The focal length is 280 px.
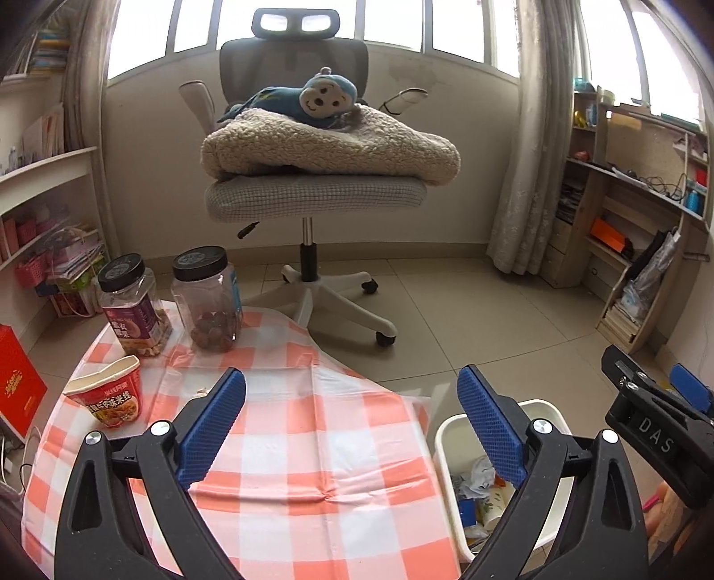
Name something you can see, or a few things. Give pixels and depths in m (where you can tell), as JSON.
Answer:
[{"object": "checkered tablecloth", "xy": [303, 446], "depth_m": 0.300}, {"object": "red box", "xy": [17, 388]}, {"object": "small white scrap", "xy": [201, 393]}, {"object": "red instant-noodle cup", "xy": [109, 394]}, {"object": "office chair", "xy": [312, 188], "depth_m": 0.453}]

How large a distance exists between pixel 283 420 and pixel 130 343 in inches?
12.74

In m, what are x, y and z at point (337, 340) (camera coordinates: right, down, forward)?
(-0.045, 0.142, 0.862)

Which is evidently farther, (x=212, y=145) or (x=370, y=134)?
(x=370, y=134)

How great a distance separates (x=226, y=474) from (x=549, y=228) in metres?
1.577

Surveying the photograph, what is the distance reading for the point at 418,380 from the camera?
73.5 cm

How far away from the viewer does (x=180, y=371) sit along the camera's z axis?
0.375 meters

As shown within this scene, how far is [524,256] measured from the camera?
119.3 centimetres

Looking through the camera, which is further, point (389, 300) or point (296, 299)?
point (389, 300)

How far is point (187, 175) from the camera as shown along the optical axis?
992 millimetres

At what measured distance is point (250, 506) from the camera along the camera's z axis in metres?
0.224

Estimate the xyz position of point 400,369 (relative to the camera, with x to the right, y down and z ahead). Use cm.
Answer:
(14.3, 21.4, 76.8)

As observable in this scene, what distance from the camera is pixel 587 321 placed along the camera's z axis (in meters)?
0.979

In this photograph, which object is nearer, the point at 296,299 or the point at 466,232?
the point at 296,299

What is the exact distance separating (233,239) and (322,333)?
0.694m

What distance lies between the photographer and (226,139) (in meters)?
0.395

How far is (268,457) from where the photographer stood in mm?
283

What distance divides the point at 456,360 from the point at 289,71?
1.147 metres
